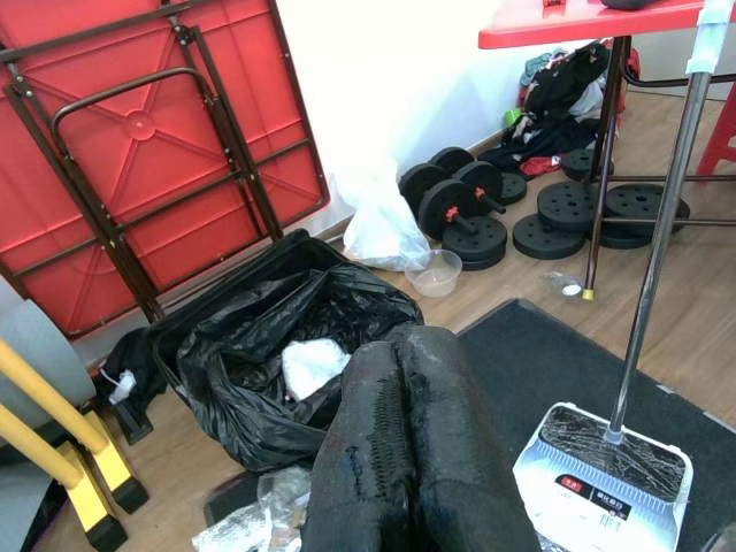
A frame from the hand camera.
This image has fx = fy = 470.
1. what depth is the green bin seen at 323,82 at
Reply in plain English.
I can't tell, because I don't see any green bin.
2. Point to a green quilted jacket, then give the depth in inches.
No green quilted jacket in view, so I can't say.
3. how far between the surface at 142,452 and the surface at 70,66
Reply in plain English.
My estimate is 32.8 inches.
